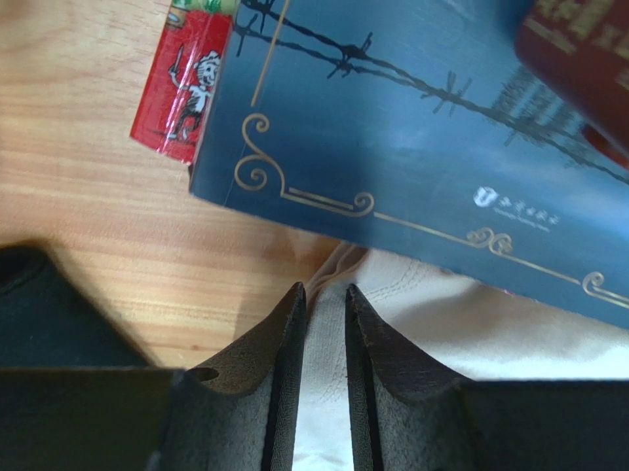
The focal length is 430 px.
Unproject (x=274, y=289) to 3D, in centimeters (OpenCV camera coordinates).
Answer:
(-1.5, 2.1, 16.2)

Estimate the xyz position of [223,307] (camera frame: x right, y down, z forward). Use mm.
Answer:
(-35, 28, 167)

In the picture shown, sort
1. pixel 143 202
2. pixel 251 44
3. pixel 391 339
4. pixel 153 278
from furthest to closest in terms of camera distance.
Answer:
pixel 153 278 > pixel 143 202 > pixel 391 339 > pixel 251 44

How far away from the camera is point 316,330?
155 millimetres

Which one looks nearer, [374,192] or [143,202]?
[374,192]

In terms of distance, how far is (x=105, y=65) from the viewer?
0.11 m

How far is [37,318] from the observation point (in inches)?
5.37

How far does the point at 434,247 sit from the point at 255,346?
5.0 centimetres

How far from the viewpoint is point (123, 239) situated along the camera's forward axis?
14.2 cm

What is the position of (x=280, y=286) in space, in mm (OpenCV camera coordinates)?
(-13, 19, 161)

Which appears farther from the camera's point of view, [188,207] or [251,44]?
[188,207]

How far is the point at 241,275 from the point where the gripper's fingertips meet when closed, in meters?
0.03

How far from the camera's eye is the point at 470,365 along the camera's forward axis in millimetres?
149

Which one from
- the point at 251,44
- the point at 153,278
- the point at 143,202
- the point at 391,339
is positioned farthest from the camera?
the point at 153,278

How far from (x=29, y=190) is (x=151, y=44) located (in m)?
0.06

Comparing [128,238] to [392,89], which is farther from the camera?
[128,238]

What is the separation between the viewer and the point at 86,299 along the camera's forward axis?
15.8cm

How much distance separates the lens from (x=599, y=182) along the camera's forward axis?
0.317 ft

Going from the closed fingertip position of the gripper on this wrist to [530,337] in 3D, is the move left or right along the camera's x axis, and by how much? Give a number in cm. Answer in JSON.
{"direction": "right", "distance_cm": 7.0}

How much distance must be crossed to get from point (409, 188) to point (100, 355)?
13.0 centimetres

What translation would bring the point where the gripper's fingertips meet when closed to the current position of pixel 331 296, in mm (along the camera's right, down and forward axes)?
(2, 1, 0)

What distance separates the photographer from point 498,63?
7.8 cm

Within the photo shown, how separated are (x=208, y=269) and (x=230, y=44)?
0.309ft

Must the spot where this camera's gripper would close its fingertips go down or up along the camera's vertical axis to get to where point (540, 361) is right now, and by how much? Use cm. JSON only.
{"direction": "down", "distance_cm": 2.2}

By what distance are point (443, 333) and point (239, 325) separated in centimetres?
8.0

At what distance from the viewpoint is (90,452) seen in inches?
1.17

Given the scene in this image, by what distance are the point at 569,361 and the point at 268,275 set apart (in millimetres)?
107
